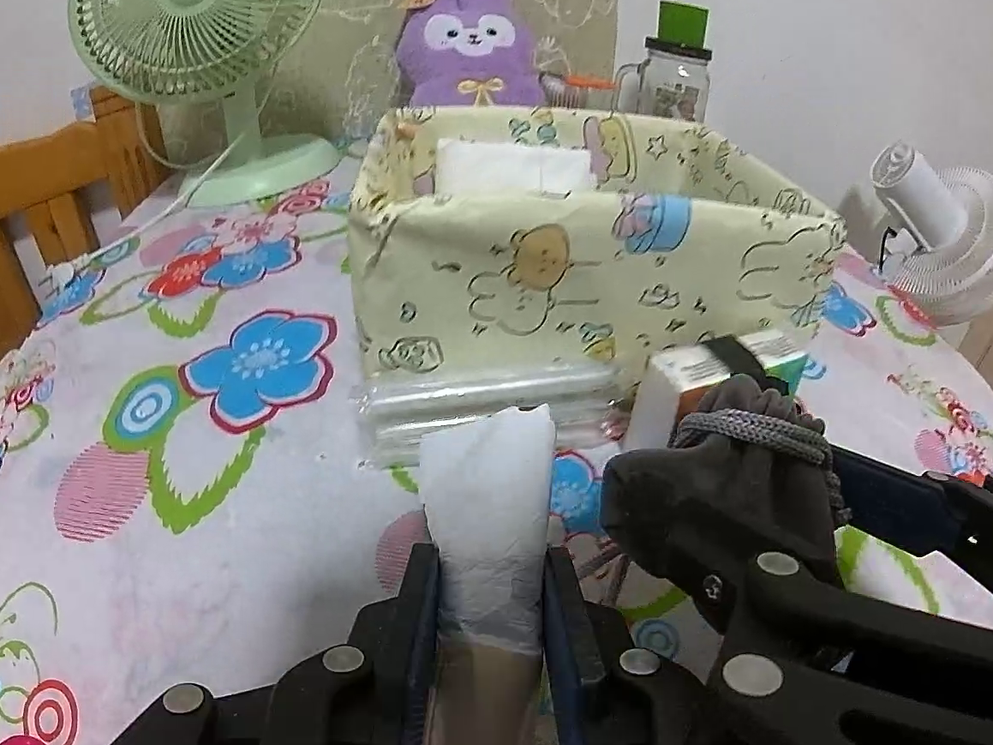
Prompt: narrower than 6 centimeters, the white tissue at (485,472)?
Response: yes

